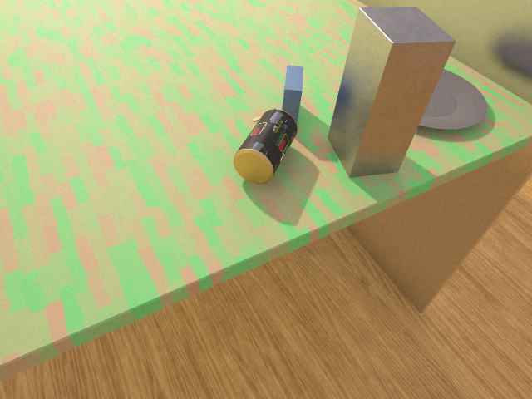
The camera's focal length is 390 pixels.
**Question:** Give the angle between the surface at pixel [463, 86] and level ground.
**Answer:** 10 deg.

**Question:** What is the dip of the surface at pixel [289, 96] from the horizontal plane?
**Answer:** 90 deg.

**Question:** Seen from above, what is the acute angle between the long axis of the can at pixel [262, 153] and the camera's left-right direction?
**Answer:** 69 deg.

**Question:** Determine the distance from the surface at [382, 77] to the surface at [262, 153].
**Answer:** 19.1 centimeters.

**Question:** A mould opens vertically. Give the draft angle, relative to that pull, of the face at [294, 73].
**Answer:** 90 deg.

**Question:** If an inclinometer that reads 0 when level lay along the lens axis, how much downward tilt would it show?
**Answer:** 47 deg.

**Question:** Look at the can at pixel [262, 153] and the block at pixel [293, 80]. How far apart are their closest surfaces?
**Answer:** 4.0 centimeters.

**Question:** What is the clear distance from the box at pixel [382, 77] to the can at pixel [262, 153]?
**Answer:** 6.7 centimeters.

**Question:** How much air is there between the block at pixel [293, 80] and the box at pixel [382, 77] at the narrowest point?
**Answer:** 6.0 centimeters.

